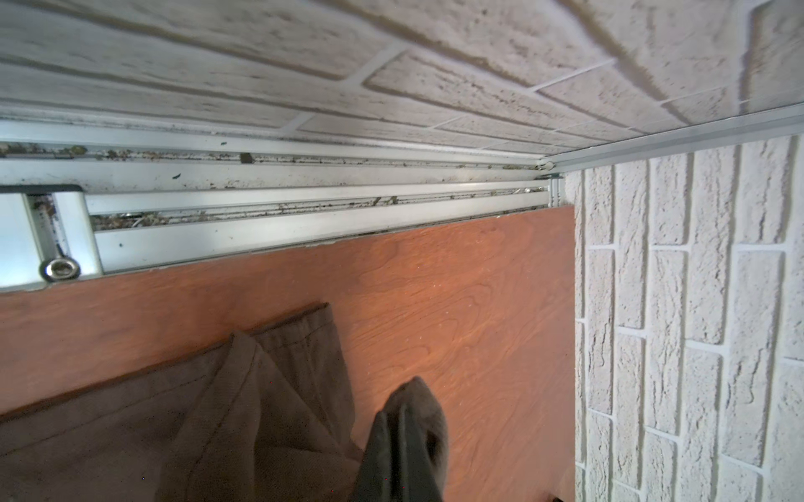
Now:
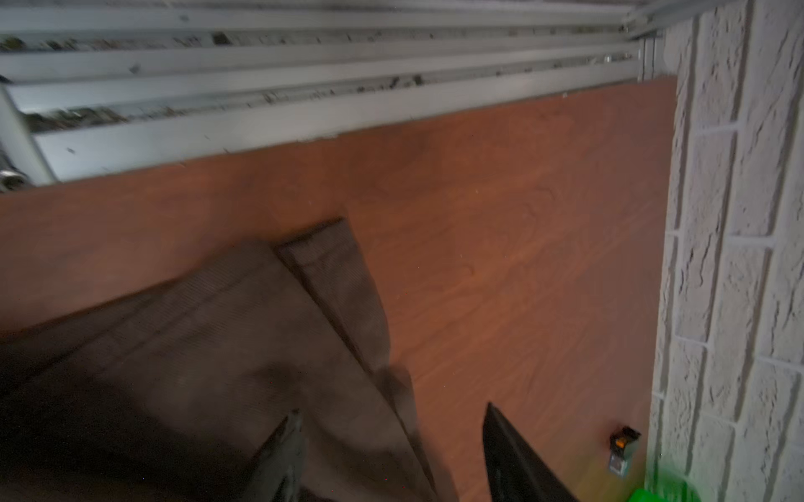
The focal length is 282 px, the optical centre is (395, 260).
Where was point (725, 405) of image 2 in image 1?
[629, 473]
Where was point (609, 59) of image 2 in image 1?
[528, 190]
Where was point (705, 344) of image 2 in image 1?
[610, 416]
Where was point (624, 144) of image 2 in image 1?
[541, 251]
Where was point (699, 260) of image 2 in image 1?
[600, 344]
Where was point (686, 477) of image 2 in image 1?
out of view
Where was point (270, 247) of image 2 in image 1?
[270, 330]
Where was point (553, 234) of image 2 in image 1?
[491, 320]
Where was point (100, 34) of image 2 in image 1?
[158, 152]
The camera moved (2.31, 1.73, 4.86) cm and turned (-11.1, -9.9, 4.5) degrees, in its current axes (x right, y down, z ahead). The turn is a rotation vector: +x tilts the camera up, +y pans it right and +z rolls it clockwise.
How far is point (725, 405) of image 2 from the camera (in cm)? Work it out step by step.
Same point in image 1: (629, 473)
Lens distortion: small, but non-square pixels can throw off triangulation
Depth by eye ≈ 48.5 cm
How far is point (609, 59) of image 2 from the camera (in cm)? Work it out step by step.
Same point in image 1: (528, 190)
Lens distortion: small, but non-square pixels can throw off triangulation
Depth by eye ≈ 34.7 cm
